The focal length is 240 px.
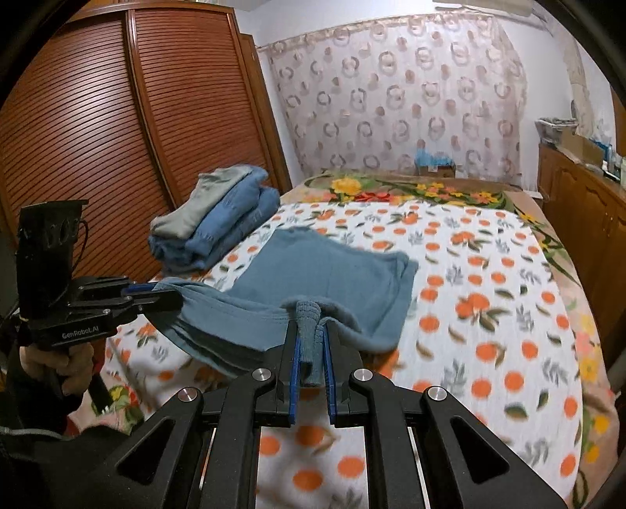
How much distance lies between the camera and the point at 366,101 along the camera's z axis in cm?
166.7

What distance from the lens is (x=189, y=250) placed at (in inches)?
15.50

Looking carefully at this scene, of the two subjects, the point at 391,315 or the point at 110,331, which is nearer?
the point at 110,331

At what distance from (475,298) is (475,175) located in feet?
6.525

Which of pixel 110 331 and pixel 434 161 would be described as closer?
pixel 110 331

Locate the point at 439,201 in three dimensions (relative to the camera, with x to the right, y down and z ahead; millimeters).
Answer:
(640, -349, 1062)

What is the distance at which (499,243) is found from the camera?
0.930ft

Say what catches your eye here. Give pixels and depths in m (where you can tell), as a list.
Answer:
- pants (325,269)
- louvred wardrobe doors (118,138): 0.588 m

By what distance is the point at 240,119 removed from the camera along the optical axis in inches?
43.14

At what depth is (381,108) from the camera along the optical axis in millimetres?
1654

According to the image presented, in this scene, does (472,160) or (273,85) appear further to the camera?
(273,85)

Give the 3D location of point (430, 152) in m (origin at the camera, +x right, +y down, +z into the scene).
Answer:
(0.994, -0.981, 1.700)

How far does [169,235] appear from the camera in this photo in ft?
1.283

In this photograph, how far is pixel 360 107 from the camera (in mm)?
1721

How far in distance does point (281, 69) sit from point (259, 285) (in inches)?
94.37

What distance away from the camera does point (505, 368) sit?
0.157 meters

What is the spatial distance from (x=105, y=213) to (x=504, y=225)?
1.062 m

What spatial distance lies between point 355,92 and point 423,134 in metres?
0.660
